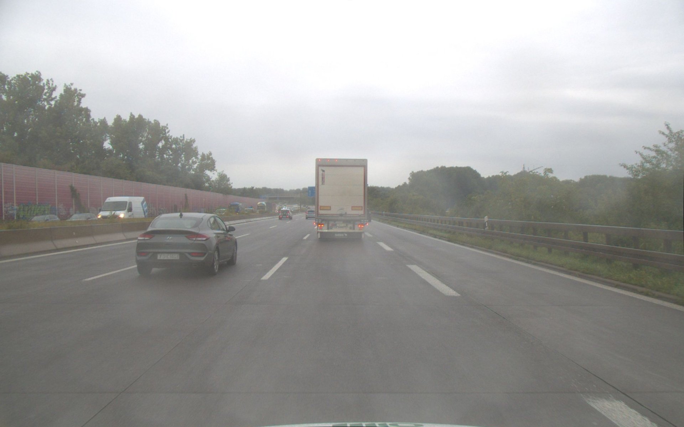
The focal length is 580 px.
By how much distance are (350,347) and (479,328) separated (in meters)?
2.08

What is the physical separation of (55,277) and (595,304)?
36.9ft

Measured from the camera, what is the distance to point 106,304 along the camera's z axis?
9.44 metres

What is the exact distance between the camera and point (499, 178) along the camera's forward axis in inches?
1482

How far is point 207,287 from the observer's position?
37.5 ft

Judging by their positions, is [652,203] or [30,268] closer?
[30,268]

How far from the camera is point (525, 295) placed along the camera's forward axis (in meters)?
10.7

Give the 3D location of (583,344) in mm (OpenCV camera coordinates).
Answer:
(2759, 1504, 6744)

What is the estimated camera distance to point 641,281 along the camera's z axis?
11682 millimetres

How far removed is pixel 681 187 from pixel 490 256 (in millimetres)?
7177

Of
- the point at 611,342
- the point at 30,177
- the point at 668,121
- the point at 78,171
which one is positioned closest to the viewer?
the point at 611,342

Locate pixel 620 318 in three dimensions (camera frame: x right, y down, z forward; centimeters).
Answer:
(397, 150, 835)

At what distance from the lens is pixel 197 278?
1164 cm

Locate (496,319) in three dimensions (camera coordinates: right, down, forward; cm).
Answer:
(214, 151, 831)

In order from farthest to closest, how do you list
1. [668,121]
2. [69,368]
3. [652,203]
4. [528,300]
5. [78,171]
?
[78,171] → [668,121] → [652,203] → [528,300] → [69,368]

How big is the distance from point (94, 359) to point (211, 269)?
6.43m

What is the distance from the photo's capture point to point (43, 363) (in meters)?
5.76

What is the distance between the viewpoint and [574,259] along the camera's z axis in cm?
1543

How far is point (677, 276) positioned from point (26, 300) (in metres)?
12.0

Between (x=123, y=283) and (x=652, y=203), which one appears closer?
(x=123, y=283)

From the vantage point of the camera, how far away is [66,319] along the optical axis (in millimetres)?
8087

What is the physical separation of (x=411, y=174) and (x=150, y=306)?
1978 centimetres

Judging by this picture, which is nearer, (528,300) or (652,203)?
(528,300)
